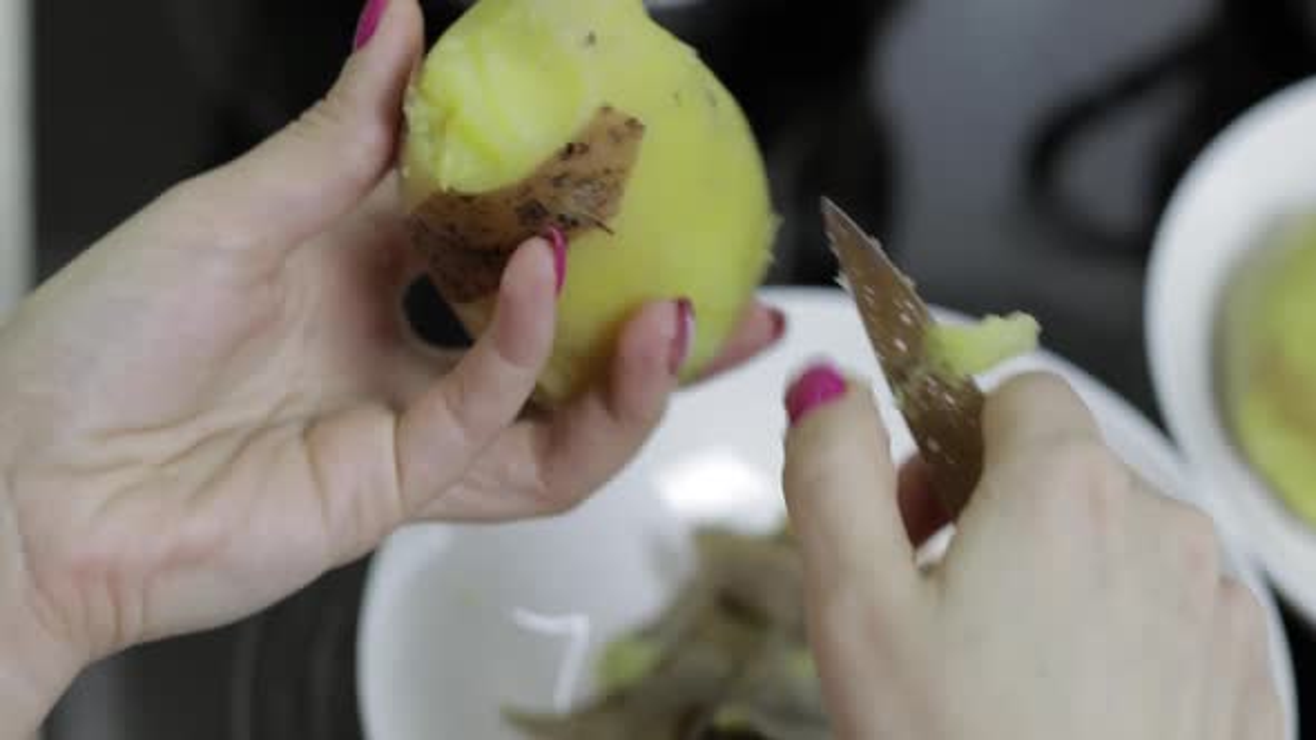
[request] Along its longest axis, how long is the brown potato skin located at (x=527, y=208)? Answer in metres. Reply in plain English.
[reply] Measured along its longest side, the brown potato skin located at (x=527, y=208) is about 0.055 metres.
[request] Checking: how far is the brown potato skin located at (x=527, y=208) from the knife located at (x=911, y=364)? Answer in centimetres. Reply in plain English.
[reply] The brown potato skin located at (x=527, y=208) and the knife located at (x=911, y=364) sit about 9.2 centimetres from each other.
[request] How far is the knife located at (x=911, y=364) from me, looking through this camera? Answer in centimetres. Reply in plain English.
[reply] The z-distance from the camera to the knife located at (x=911, y=364) is 44.0 centimetres.
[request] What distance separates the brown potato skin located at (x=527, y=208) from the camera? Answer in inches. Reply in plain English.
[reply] From the viewpoint of this photo, the brown potato skin located at (x=527, y=208) is 16.9 inches away.
